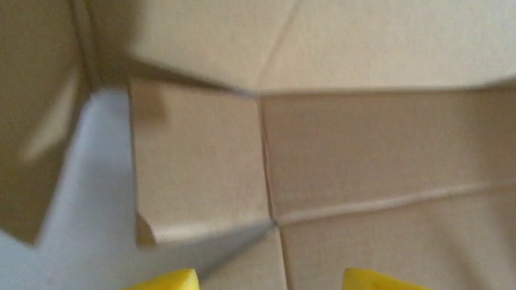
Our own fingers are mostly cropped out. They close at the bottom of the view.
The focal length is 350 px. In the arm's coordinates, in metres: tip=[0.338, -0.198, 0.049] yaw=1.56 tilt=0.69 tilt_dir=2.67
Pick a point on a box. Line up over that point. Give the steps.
Box: at (332, 94)
Spot straight below the gripper: (240, 270)
Error right in the picture ≈ 0.037 m
Error up in the picture ≈ 0.066 m
Picture right, in the arm's axes = (cos(yaw), sin(yaw)) = (cos(1.56), sin(1.56)) = (0.011, 1.000)
Picture up, in the arm's axes = (-sin(yaw), cos(yaw)) = (-1.000, 0.011)
Move = error right × picture right + error up × picture up = 0.037 × (0.011, 1.000) + 0.066 × (-1.000, 0.011) = (-0.066, 0.038) m
New position = tip + move = (0.338, -0.198) + (-0.066, 0.038) = (0.272, -0.160) m
Distance to move = √((-0.066)² + 0.038²) = 0.076 m
Lined up already (within 0.02 m)? 0.076 ≥ 0.02, so no
